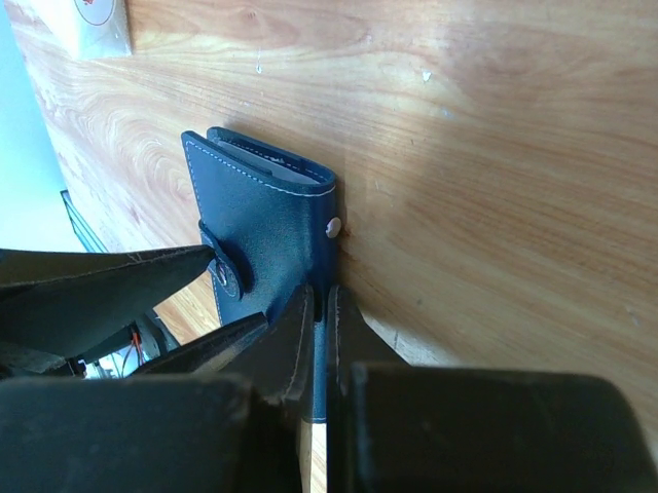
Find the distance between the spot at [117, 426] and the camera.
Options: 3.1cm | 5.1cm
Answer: 3.1cm
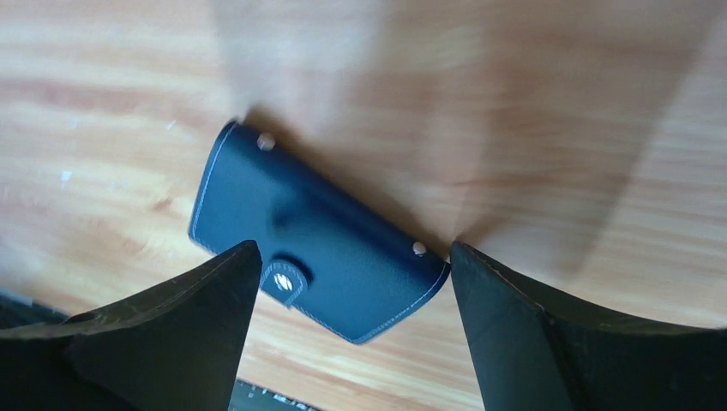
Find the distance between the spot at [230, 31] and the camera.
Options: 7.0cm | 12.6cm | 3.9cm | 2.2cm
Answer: 12.6cm
